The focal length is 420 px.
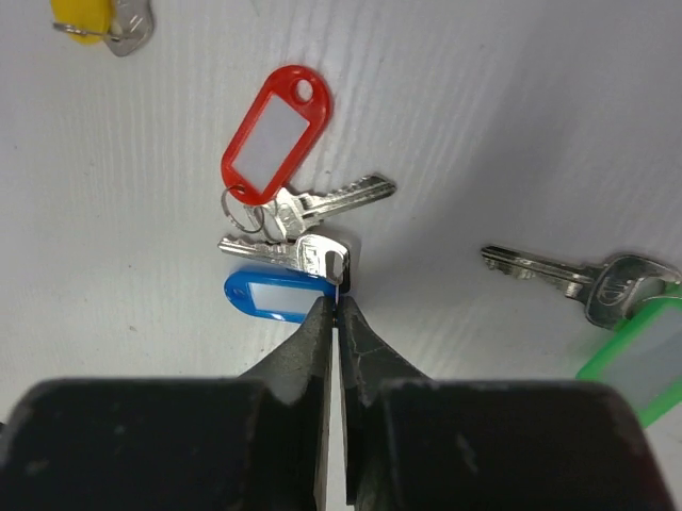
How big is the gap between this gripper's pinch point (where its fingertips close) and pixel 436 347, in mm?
40

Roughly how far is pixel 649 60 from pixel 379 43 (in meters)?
0.064

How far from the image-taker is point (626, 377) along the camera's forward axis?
0.397 ft

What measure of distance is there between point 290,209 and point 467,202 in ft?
0.186

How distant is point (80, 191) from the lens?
0.547ft

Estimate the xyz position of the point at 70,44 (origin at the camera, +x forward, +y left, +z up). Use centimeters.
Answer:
(13.8, 9.0, 7.1)

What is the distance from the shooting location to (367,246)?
0.139 metres

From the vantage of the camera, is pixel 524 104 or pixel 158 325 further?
pixel 158 325

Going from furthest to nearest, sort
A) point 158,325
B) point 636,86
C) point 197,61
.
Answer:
point 158,325 → point 197,61 → point 636,86

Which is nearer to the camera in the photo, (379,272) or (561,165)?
(561,165)

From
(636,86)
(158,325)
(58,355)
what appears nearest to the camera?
(636,86)

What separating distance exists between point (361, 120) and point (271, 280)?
0.217ft

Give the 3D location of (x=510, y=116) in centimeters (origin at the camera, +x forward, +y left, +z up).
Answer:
(10.9, -4.5, 3.7)

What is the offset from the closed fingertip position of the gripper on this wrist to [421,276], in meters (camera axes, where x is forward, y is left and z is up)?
(-0.011, -0.029, 0.010)

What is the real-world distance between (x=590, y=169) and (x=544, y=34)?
0.036m

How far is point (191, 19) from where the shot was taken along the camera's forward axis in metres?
0.122

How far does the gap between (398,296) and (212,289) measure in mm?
76

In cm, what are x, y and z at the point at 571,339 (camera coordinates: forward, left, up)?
(13.2, -7.4, -2.6)

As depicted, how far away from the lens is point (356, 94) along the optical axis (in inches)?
4.64

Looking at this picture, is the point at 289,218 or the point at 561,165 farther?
the point at 289,218

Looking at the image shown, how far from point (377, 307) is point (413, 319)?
0.014 meters

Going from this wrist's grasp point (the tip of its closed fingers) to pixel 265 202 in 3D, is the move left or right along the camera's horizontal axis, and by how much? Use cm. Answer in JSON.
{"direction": "left", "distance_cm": 2.3}

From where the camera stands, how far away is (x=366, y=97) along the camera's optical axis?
11.7cm

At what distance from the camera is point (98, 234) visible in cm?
17.5

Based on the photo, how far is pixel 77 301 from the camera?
20.1 centimetres

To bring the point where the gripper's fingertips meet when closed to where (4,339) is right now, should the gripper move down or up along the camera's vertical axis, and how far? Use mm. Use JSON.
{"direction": "down", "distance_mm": 31}

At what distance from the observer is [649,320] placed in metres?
0.115
